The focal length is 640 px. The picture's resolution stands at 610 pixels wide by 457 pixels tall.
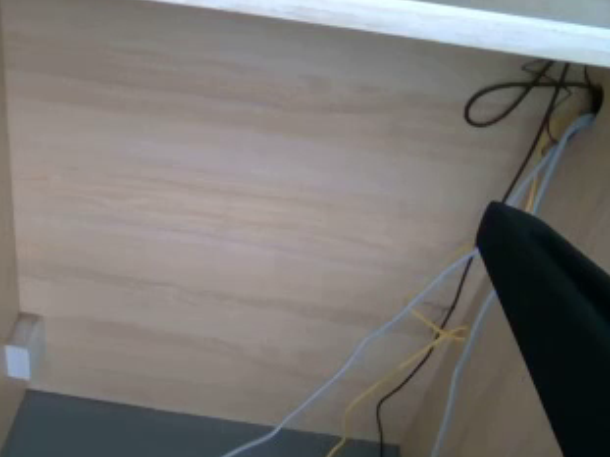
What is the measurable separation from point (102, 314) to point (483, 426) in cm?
61.2

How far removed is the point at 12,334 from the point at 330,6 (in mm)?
901

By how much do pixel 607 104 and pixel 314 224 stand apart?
0.388 metres

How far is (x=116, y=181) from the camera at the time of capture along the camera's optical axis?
2.940 feet

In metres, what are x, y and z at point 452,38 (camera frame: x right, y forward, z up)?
(0.069, 0.335, 0.093)

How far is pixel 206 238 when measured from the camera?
0.967m

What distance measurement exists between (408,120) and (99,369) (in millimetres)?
693

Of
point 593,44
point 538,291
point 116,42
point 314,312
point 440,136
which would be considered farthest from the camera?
point 314,312

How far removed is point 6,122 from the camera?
2.684ft

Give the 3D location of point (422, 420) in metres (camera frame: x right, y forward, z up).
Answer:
(0.190, 1.133, -0.329)

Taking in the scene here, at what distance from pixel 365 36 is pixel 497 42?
49.9cm

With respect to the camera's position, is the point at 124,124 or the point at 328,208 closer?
the point at 124,124

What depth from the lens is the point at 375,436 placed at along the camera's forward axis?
1211 millimetres

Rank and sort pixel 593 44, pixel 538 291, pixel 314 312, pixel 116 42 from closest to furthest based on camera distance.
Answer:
pixel 538 291
pixel 593 44
pixel 116 42
pixel 314 312

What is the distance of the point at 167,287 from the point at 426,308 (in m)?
0.410

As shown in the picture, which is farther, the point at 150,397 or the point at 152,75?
the point at 150,397

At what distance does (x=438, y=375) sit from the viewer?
1.101 metres

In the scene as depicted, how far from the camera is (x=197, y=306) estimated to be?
3.428 ft

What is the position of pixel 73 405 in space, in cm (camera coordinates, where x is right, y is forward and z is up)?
(-44.0, 114.1, -33.6)

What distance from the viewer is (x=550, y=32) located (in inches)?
13.32

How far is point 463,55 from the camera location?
2.759 ft

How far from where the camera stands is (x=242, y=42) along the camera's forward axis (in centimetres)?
80.1

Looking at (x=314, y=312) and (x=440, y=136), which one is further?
(x=314, y=312)
